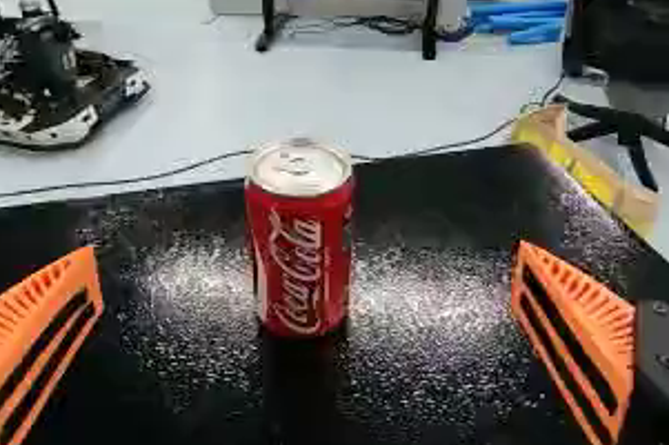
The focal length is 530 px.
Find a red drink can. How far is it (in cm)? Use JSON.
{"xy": [303, 239], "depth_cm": 26.7}
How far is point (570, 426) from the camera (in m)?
0.264
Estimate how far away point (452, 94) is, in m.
2.339
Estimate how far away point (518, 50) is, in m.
2.767
